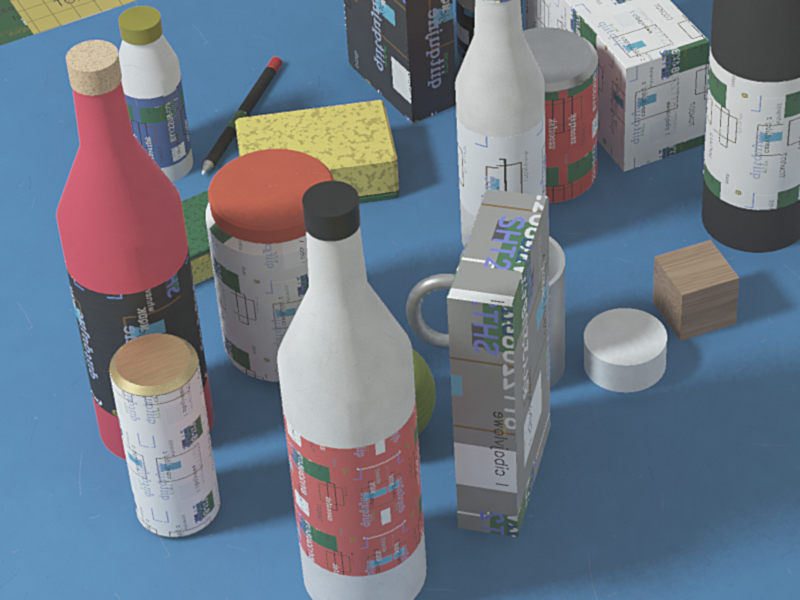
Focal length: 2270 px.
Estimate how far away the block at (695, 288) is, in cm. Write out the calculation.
Real span: about 5.9 cm
Opposite edges: (683, 248), (708, 331)
Apparent span = sqrt((708 - 683)^2 + (331 - 248)^2) = 87 px
Depth = focal length * real span / apparent span = 2270 * 5.9 / 87 = 153.9 cm
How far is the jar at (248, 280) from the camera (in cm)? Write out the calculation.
Real span: about 15.0 cm
Opposite edges: (230, 359), (279, 149)
Apparent span = sqrt((279 - 230)^2 + (359 - 149)^2) = 216 px
Depth = focal length * real span / apparent span = 2270 * 15.0 / 216 = 157.6 cm
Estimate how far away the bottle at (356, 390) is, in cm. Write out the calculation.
Real span: about 7.5 cm
Opposite edges: (282, 396), (414, 387)
Apparent span = sqrt((414 - 282)^2 + (396 - 387)^2) = 132 px
Depth = focal length * real span / apparent span = 2270 * 7.5 / 132 = 129.0 cm
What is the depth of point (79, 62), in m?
1.298
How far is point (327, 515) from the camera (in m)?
1.316
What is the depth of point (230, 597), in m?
1.392
